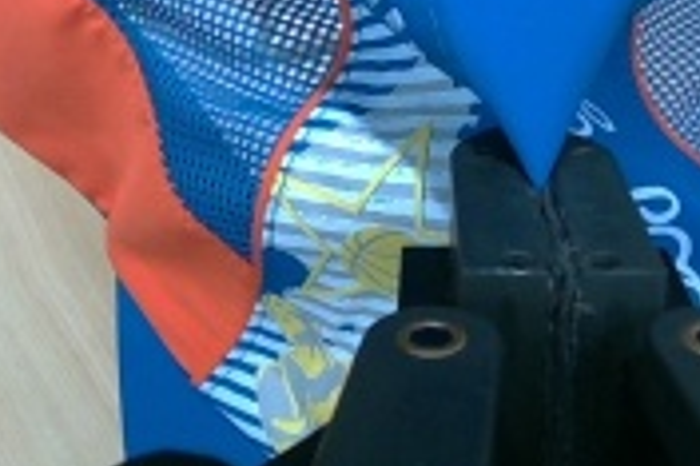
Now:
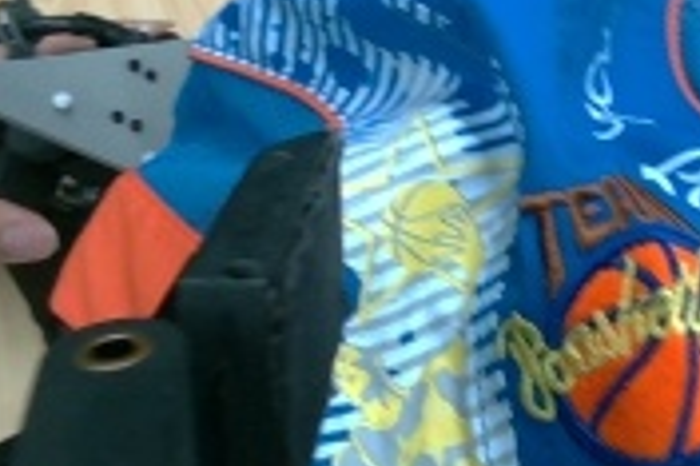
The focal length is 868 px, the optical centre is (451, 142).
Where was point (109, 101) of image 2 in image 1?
out of view
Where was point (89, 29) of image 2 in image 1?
out of view
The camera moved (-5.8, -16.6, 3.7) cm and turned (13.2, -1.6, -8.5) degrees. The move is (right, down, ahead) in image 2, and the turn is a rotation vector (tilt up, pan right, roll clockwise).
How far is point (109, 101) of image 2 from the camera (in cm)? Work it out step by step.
In image 1: out of view, so can't triangulate
Estimated depth ≈ 29.9 cm
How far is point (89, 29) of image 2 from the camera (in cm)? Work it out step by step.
In image 1: out of view, so can't triangulate
Estimated depth ≈ 32.3 cm
